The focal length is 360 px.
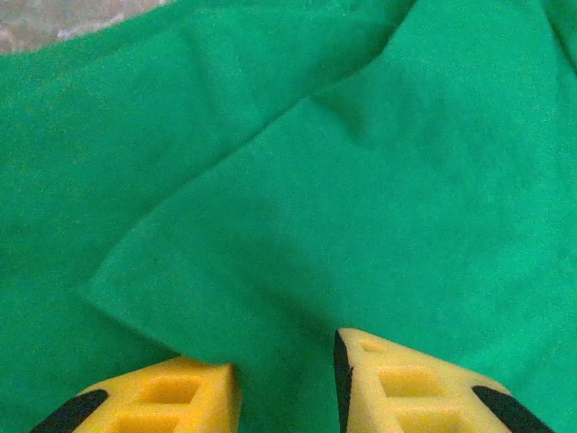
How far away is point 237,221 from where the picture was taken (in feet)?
0.320

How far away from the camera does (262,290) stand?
0.100 m

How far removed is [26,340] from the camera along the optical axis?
8.9 cm

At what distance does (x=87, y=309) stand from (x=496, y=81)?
145 mm

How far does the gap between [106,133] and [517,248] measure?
0.137 meters

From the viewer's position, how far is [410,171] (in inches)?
4.39

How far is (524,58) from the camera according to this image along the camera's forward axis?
123 mm

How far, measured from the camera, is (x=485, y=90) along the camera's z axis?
11.6 centimetres

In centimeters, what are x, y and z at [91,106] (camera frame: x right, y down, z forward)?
(-5.1, -2.9, 9.3)

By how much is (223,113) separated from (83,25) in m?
0.040

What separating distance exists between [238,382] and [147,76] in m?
0.085

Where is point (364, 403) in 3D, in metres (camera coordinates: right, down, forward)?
(0.015, 0.034, 0.064)

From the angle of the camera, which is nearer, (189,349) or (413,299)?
(189,349)

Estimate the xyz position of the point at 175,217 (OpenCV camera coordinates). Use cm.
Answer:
(-2.9, 0.0, 9.5)

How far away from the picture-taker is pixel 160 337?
0.300 feet

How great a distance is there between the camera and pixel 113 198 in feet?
0.314

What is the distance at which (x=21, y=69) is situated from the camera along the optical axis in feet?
0.280

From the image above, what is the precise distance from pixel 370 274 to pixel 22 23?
0.367 feet

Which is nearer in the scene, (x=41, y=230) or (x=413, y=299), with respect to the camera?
(x=41, y=230)

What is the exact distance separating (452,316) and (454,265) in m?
0.016
